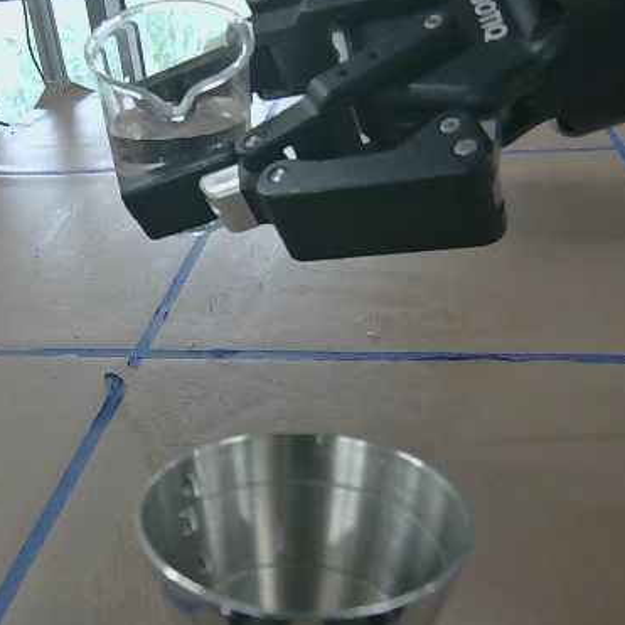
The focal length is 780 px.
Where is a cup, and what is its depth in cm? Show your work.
Pixel: (149, 68)
Edge pixels: (157, 2), (198, 153)
Size in the image = √((198 − 157)² + (153 − 2)²) = 156 px
True size ≈ 4.4 cm
Distance from the camera = focal length × true size ÷ size in the image = 780 × 4.4 ÷ 156 = 22.0 cm
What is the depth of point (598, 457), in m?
0.418
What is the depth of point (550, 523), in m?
0.382
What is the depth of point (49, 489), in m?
0.448
